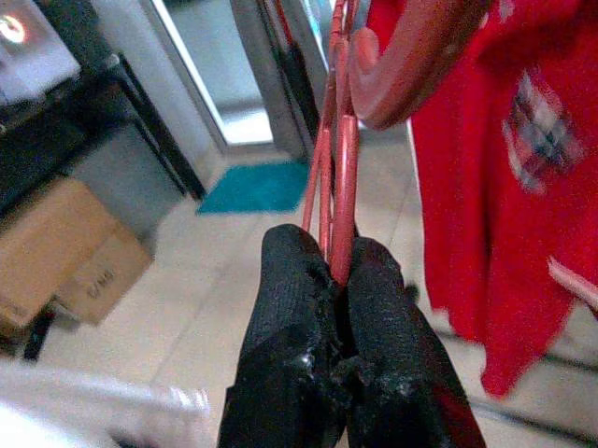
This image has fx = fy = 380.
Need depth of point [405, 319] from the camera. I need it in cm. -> about 6.4 cm
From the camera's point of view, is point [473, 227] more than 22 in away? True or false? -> false
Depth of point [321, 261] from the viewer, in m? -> about 0.075 m
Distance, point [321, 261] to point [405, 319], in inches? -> about 0.8 in
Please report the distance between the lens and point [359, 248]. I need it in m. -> about 0.083 m
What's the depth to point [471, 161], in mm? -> about 393 mm
